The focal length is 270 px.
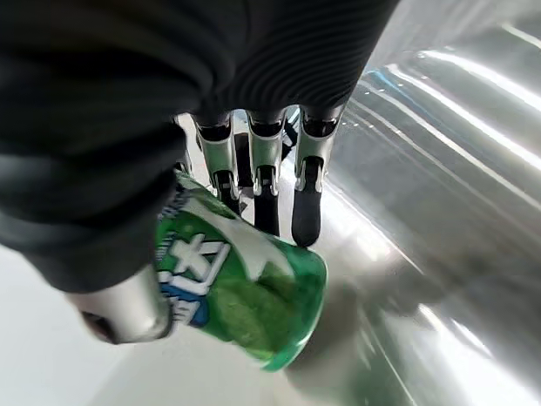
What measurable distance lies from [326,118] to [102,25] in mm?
89

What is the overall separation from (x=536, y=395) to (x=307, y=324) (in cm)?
7.2

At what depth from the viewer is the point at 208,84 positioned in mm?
68

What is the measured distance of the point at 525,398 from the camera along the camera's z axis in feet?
0.271

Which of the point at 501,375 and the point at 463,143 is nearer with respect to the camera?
the point at 501,375

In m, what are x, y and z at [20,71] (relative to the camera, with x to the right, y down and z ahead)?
(-0.035, -0.018, 0.038)

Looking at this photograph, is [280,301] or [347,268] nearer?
[280,301]

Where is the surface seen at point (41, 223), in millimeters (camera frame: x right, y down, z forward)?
(-41, 4, 48)

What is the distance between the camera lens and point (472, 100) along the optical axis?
193 millimetres

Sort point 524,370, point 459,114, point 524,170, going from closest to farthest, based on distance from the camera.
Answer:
1. point 524,370
2. point 524,170
3. point 459,114

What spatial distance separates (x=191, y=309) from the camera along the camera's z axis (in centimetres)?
8.5

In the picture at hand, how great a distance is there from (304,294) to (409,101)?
227 millimetres

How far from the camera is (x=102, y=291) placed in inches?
2.29

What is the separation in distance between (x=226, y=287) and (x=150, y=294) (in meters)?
0.025

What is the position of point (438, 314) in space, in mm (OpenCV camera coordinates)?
(70, 47, 116)

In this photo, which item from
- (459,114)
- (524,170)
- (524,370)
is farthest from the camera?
(459,114)

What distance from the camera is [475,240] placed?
127 mm

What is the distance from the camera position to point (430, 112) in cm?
21.9

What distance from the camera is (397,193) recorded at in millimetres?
183

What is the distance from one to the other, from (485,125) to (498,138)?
0.017 meters

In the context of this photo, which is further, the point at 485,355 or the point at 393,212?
the point at 393,212

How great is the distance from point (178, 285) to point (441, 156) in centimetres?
17.4

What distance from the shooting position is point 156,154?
5.4 centimetres
